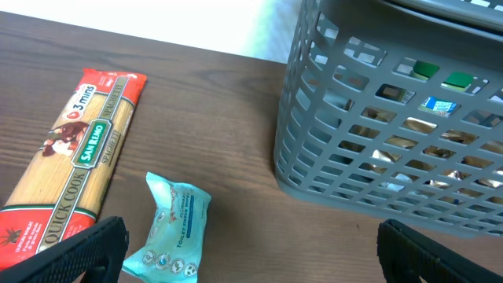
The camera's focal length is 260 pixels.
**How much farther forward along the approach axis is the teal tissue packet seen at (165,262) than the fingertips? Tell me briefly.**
Approx. 92 millimeters.

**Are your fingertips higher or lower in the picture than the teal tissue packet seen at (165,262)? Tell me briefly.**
In the picture, the fingertips appear higher than the teal tissue packet seen at (165,262).

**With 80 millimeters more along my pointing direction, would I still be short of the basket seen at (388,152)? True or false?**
true

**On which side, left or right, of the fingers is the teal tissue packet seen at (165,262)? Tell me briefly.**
Easy: left.

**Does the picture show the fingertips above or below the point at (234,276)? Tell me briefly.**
The fingertips appear above the point at (234,276) in the picture.

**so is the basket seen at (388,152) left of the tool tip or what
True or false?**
false

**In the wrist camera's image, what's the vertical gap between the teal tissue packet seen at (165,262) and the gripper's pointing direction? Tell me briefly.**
Estimate: 133 millimeters down.

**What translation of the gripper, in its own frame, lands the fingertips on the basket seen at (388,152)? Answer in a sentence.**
Move 130 millimeters right, 44 millimeters down and 145 millimeters forward.

